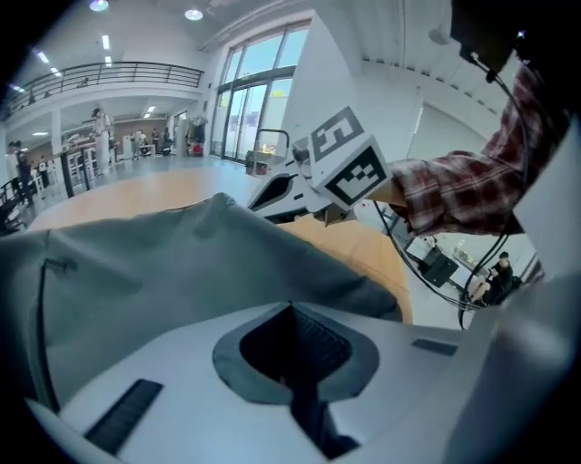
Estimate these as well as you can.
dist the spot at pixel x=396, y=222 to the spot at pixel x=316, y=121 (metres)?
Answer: 2.361
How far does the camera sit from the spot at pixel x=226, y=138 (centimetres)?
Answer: 400.8
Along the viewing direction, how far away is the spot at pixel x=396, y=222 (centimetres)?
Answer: 160.5
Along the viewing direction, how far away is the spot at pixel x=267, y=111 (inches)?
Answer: 115.0
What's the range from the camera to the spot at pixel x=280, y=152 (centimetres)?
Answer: 287.9
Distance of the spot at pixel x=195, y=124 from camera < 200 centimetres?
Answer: No
